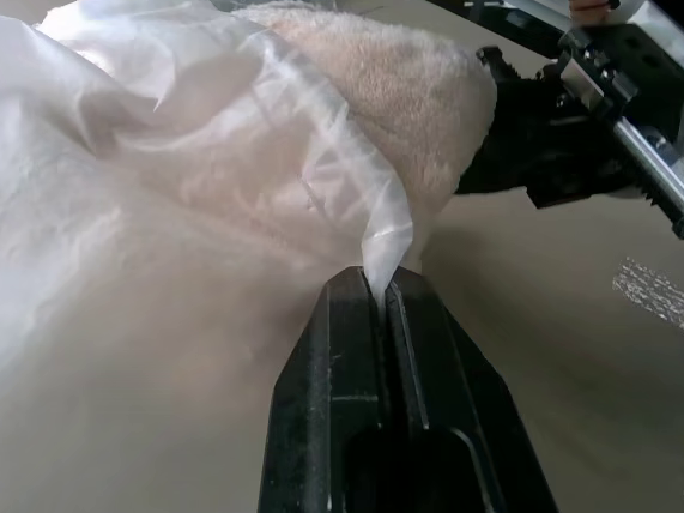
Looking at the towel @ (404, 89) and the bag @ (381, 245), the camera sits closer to the bag.
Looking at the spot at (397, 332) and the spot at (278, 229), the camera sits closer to the spot at (397, 332).
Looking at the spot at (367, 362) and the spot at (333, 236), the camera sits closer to the spot at (367, 362).
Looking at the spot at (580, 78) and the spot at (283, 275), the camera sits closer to the spot at (283, 275).
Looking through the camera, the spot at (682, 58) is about 15.8 centimetres away.
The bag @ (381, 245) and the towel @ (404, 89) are 4.6 centimetres apart.
